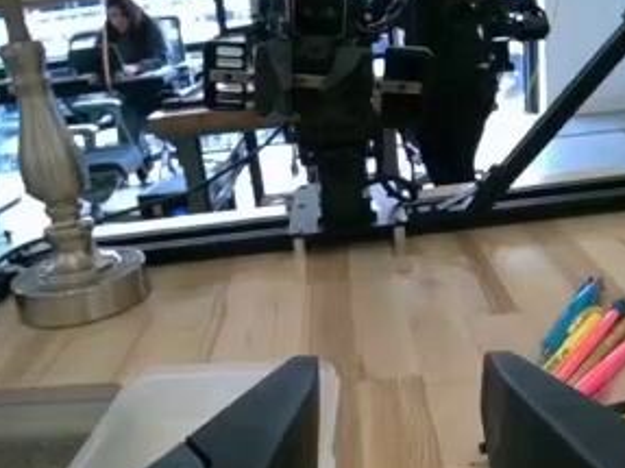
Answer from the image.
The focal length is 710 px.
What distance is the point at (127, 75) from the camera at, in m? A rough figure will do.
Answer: 3.51 m
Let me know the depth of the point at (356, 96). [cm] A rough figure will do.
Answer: 60 cm
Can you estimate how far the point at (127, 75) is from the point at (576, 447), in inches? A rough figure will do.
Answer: 144 in
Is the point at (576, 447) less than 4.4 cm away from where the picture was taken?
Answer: No
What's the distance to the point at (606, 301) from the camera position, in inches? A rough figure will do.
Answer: 22 in
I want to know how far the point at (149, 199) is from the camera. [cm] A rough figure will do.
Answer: 269 cm
